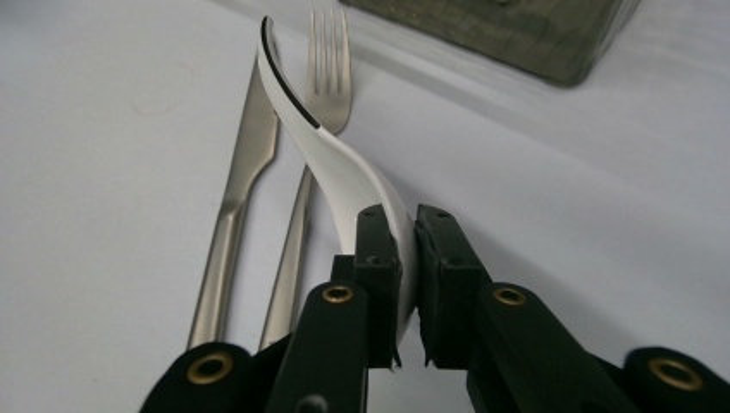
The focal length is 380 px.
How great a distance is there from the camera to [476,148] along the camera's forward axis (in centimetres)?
16.1

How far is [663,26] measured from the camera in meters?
0.18

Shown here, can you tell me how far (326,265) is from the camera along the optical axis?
0.493ft

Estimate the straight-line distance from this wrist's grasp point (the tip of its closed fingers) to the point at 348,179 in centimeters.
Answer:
3.0

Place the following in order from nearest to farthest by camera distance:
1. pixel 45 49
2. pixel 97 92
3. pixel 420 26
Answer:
pixel 420 26
pixel 97 92
pixel 45 49

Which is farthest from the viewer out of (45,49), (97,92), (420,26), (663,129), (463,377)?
(45,49)

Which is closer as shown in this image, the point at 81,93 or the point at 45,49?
the point at 81,93

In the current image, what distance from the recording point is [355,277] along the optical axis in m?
0.07

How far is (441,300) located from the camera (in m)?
0.07

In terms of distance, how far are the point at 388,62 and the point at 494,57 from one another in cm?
5.3

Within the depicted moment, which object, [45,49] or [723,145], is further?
[45,49]

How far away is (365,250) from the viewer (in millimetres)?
79

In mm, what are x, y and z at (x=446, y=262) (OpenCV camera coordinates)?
(16, 11, 74)

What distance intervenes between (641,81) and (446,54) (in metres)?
0.09

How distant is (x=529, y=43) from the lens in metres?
0.16

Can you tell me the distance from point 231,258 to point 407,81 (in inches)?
4.65

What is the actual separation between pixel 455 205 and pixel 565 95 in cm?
7.3

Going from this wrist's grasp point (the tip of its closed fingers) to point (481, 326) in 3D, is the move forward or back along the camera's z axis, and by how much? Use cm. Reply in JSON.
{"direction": "back", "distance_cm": 4.6}

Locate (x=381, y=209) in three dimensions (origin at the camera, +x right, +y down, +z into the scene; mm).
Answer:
(4, 1, 100)

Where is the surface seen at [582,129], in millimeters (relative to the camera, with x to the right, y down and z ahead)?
(91, -32, 156)

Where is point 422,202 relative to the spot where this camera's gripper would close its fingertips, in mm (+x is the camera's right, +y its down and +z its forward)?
(15, -8, 43)

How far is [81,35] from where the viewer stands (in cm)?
26.1

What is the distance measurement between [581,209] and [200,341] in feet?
0.51

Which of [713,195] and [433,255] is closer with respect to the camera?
[433,255]

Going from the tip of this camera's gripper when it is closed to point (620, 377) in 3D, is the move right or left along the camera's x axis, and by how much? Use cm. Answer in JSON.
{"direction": "right", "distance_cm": 3.0}

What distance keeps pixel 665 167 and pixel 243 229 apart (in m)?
0.17

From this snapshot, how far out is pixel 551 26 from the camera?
0.492 ft
